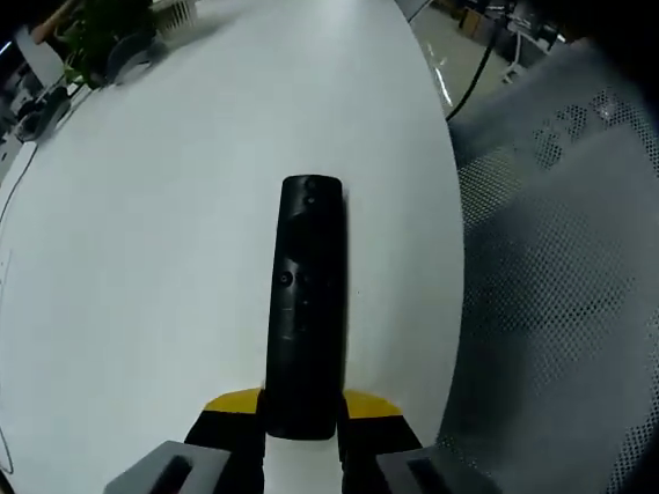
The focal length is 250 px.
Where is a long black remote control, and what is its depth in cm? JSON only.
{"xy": [308, 285], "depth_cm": 11.4}
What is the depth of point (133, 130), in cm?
19.2
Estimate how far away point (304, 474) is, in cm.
10.6
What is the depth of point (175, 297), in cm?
13.9
